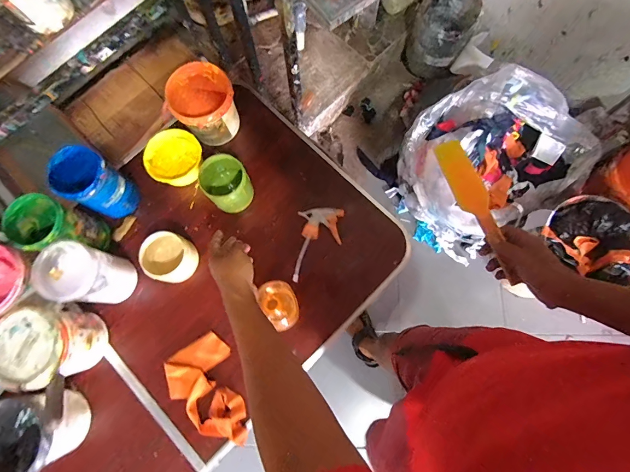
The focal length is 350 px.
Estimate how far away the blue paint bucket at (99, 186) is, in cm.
69.0
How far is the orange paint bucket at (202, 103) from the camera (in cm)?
73.5
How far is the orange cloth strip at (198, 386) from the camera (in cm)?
66.1
